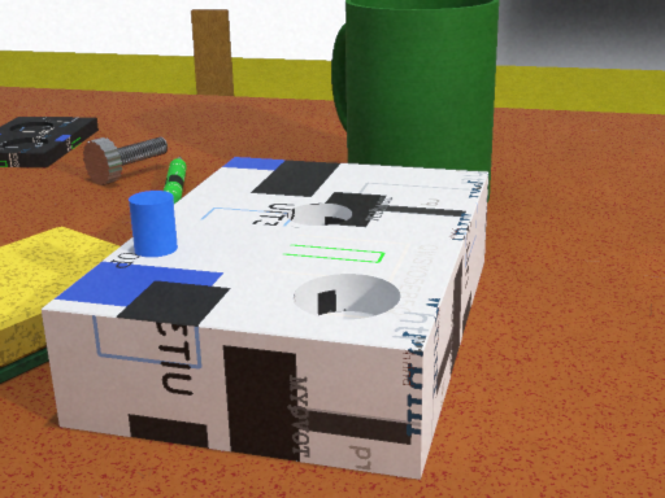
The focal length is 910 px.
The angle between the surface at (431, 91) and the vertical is 0°.
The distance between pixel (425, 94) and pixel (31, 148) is 28.9 cm.
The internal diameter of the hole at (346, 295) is 3.6 cm.
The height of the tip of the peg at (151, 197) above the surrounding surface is 2.1 cm.
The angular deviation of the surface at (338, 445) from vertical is 0°.
